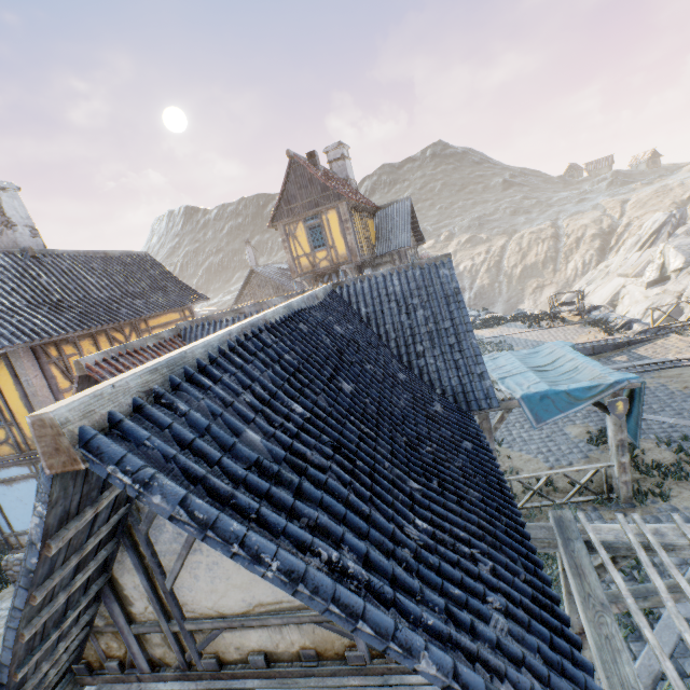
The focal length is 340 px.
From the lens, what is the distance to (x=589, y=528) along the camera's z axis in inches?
162

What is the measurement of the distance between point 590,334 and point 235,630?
69.9 feet

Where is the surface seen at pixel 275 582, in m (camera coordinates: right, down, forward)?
(-0.38, 1.28, 1.86)

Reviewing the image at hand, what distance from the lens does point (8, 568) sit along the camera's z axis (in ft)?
34.6

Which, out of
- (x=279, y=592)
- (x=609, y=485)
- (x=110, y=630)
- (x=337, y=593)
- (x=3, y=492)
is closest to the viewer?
(x=337, y=593)

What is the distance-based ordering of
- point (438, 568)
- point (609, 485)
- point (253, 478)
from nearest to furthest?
point (253, 478) → point (438, 568) → point (609, 485)

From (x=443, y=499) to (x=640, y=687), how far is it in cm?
190

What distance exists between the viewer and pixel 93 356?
23.3ft

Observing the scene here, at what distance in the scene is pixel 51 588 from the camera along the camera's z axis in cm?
222

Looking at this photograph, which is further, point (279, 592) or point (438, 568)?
point (279, 592)

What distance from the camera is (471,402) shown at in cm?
692

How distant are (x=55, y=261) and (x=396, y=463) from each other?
14326 millimetres

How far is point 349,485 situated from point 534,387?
6.60m

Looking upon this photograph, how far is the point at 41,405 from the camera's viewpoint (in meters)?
9.24

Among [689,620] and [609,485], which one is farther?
[609,485]

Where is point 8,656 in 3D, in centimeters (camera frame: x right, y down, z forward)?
(-219, 202, 224)

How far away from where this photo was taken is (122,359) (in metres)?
7.68

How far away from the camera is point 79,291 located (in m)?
11.8

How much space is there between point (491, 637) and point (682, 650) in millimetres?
5796

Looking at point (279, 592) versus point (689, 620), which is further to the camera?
point (689, 620)

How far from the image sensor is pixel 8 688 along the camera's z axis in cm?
237

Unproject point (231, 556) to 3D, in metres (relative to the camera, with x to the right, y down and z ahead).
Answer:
(-0.60, 1.12, 1.83)

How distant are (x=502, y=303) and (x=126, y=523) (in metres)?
62.1
